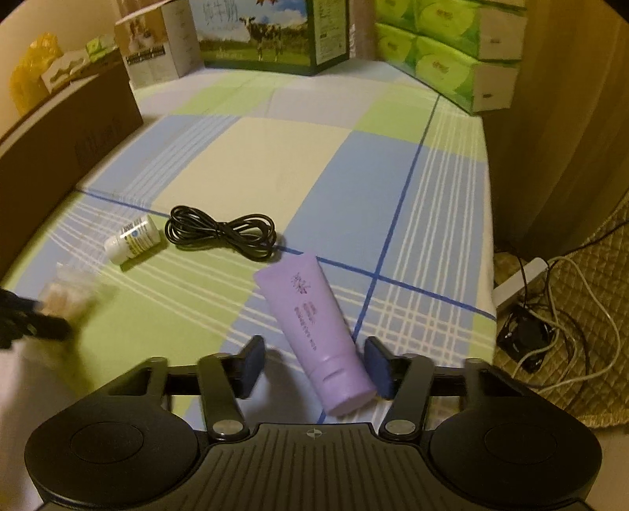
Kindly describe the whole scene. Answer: A table covered with a checked cloth holds a few small items in the open, while boxes and green packs are gathered towards its far edge. A black two-fingered gripper extends into view from the near side. To the right of the table, a power strip and tangled cords are visible near a quilted surface.
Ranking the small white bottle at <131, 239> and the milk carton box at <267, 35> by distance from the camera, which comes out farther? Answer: That would be the milk carton box.
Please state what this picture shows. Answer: The picture shows a black gripper facing a purple tube, a coiled black cable and a small white bottle on a table with a checked cloth, with several boxes further back.
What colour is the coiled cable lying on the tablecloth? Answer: The coiled cable is black.
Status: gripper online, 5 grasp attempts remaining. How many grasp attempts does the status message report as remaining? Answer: 5 grasp attempts
